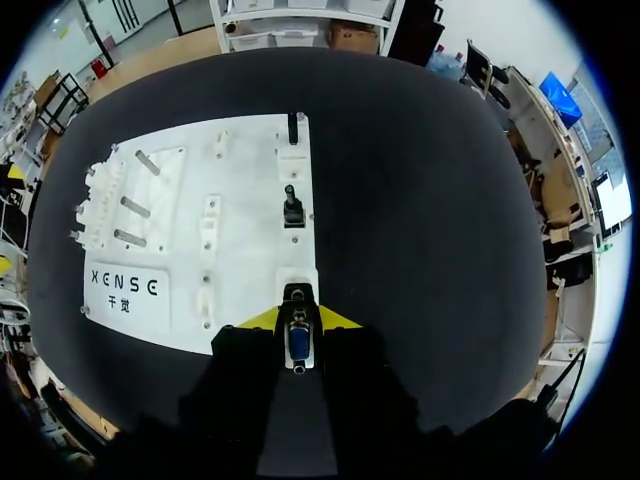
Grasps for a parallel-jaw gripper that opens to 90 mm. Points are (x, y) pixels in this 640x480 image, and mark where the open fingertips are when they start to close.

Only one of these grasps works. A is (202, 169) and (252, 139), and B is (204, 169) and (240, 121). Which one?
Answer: B

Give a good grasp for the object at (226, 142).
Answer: [[211, 140], [237, 148]]

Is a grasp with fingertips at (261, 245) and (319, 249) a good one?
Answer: No

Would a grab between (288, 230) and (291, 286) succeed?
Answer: No

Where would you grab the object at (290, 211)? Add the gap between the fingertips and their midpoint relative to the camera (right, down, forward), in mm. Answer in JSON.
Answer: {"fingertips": [[270, 214], [317, 214]], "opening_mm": 38, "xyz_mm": [-12, -16, 172]}

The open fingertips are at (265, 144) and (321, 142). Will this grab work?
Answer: Yes

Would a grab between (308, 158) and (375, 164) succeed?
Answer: No

